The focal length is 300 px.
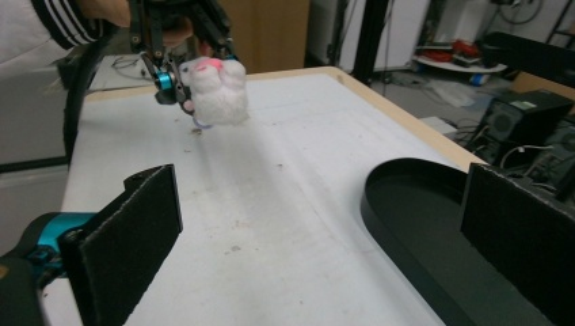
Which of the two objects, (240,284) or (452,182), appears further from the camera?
(452,182)

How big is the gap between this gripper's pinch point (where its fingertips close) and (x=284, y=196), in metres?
0.251

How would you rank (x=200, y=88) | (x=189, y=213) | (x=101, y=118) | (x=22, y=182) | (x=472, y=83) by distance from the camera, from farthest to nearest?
1. (x=472, y=83)
2. (x=22, y=182)
3. (x=101, y=118)
4. (x=189, y=213)
5. (x=200, y=88)

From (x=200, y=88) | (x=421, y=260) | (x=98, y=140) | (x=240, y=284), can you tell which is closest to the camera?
(x=200, y=88)

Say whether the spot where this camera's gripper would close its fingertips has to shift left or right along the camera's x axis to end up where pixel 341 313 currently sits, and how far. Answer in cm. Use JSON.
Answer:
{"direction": "right", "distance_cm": 3.7}

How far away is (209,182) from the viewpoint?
14.71 inches

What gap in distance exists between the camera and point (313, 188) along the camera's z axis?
376mm

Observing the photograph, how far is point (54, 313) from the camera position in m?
0.237

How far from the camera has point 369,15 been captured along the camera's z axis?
136.5cm

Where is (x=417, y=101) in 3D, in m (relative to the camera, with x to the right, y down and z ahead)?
(1.020, -0.482, 2.307)

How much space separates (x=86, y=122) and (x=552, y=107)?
71.45 inches

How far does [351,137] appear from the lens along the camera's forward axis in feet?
1.571

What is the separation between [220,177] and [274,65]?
1858 mm

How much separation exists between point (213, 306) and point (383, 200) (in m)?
0.226

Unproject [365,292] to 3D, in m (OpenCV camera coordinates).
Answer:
(0.071, 0.117, 0.265)

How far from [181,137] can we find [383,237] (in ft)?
1.061

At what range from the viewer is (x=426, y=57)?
2.699 m

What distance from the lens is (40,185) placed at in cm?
124.7

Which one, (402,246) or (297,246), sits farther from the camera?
(297,246)

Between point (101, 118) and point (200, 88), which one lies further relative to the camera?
point (101, 118)

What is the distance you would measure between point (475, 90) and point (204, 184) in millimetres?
2879

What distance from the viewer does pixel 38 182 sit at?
126.1cm

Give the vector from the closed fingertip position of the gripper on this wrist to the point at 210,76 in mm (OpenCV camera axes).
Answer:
(-70, -75, 122)

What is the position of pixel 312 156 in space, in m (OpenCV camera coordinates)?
(0.037, -0.008, 0.431)

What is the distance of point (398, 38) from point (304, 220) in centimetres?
253.8

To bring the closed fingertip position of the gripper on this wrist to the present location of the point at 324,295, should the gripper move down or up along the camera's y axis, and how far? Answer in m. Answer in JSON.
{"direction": "down", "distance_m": 0.111}

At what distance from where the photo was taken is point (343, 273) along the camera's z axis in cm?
27.9
